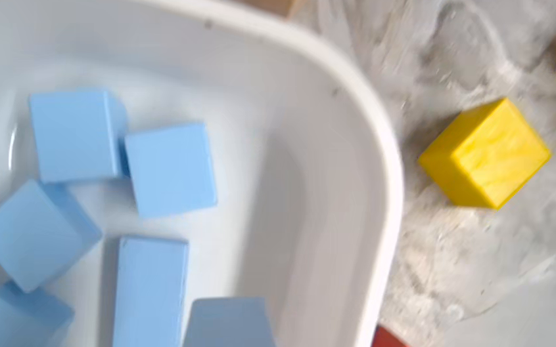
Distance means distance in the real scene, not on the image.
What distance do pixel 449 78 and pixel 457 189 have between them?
48 mm

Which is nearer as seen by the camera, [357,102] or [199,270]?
[357,102]

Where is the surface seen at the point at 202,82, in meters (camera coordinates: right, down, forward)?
(-0.030, -0.032, 0.180)

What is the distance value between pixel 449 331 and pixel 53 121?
193 mm

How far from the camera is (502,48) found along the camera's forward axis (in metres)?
0.22

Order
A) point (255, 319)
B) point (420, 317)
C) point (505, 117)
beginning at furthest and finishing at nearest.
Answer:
point (420, 317) → point (505, 117) → point (255, 319)

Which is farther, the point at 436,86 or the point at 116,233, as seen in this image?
the point at 436,86

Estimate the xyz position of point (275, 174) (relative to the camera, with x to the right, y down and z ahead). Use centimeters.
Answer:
(-0.2, 0.2, 20.0)

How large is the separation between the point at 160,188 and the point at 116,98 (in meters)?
0.04

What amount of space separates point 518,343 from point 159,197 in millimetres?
181

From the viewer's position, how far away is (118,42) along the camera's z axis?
0.16m

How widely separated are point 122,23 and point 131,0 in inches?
0.58

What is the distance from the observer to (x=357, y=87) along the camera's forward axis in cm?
13.9

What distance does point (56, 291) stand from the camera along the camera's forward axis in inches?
7.24

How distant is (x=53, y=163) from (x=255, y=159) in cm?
8.2

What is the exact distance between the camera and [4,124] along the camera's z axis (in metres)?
0.18

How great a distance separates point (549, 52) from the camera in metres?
0.22

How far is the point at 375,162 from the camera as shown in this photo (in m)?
0.14

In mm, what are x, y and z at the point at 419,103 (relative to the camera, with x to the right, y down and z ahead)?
(61, -27, 211)

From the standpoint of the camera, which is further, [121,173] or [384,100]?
[384,100]

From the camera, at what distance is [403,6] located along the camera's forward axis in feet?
0.69

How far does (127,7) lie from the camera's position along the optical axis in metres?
0.14

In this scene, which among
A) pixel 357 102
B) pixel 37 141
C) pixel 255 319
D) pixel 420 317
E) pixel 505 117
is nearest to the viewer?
pixel 255 319
